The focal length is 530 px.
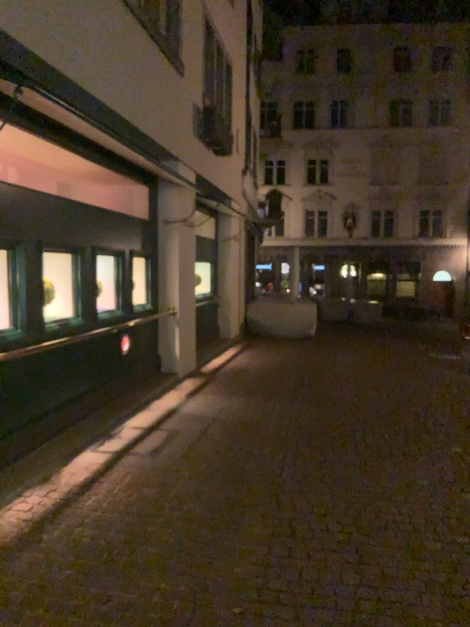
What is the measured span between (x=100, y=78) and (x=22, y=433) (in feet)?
10.1

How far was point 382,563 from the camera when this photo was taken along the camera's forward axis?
2.90 meters

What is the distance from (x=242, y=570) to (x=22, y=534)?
1.30 meters

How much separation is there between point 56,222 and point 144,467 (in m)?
2.26

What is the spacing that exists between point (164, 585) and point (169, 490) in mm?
1086

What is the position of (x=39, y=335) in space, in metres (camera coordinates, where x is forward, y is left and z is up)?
(4.45, 1.64, -0.24)

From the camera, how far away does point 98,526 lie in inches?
125

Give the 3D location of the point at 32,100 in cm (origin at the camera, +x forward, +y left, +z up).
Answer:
(352, 135, 138)

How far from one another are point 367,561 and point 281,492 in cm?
95

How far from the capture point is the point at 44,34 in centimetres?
382

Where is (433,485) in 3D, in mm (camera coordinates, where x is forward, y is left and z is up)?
(3992, -1510, -1350)

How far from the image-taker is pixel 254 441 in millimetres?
4820

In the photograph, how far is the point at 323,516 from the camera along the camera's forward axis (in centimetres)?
342

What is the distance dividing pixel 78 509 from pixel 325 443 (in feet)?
7.70

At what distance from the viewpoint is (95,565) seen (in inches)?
110

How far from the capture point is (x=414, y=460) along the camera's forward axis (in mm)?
4496

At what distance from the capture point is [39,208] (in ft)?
14.3

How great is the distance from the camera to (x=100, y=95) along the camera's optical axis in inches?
183
